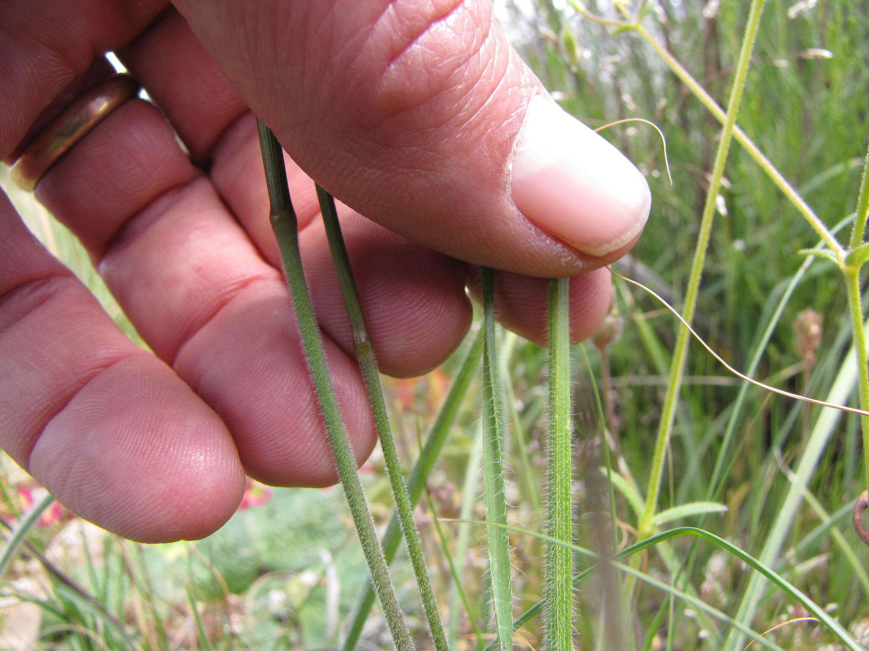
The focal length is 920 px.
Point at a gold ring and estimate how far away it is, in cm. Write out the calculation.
Position in the image: (71, 129)
Endpoints: (14, 181), (130, 76)
Apparent size = √((130 − 14)² + (181 − 76)²) = 156 px
Actual size ≈ 2.1 cm
Depth = focal length × actual size ÷ apparent size = 920 × 2.1 ÷ 156 = 12.4 cm
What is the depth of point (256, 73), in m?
0.09
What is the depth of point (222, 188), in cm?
13.5
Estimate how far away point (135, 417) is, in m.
0.10
